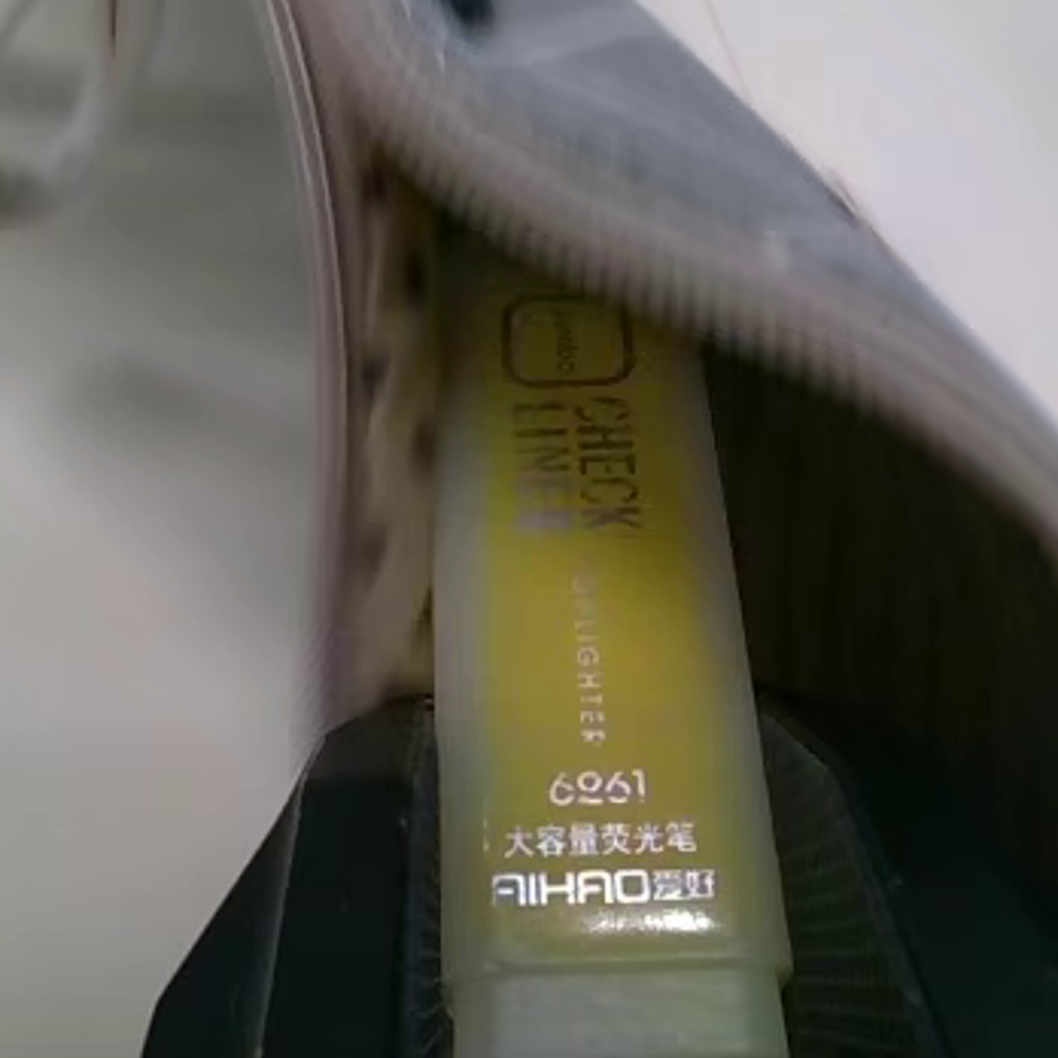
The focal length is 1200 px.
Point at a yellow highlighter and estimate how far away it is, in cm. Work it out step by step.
Location: (591, 639)
Edges: (436, 680), (749, 668)
Span in pixels = √((749 − 436)² + (680 − 668)²) = 313 px
True span ≈ 2.3 cm
Depth = focal length × true span ÷ span in pixels = 1200 × 2.3 ÷ 313 = 8.8 cm
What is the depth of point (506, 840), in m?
0.081
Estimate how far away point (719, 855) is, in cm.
8.1
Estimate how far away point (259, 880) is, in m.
0.071
